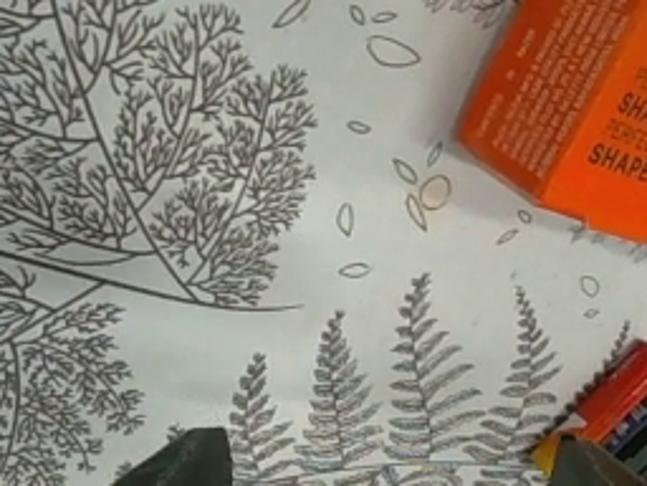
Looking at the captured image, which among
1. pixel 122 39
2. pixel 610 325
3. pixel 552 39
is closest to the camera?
pixel 122 39

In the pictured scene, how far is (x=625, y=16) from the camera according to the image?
0.160 meters

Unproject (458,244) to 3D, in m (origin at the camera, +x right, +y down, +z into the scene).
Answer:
(0.028, 0.000, 0.202)

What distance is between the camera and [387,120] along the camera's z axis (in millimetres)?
178

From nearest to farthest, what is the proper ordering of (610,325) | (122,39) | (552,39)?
1. (122,39)
2. (552,39)
3. (610,325)

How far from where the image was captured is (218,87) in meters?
0.160

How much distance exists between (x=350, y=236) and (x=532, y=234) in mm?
46

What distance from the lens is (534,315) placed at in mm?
225

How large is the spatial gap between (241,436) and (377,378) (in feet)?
0.104

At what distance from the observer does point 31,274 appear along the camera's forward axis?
0.161 m

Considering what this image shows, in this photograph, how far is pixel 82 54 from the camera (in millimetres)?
147

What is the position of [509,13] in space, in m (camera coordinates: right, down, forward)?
(0.033, -0.040, 0.179)

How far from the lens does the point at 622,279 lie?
234mm

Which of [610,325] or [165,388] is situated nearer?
[165,388]

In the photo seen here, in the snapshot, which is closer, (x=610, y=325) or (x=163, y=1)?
(x=163, y=1)

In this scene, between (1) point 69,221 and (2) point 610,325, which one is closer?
(1) point 69,221

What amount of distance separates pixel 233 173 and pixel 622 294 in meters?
0.114

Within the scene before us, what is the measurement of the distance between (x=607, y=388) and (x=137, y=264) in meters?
0.135

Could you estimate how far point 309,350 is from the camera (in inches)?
7.77

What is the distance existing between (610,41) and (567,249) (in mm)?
67

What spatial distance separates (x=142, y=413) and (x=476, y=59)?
89mm

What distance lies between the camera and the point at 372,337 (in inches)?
8.03

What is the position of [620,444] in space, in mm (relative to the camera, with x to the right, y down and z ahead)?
(79, 53, 255)
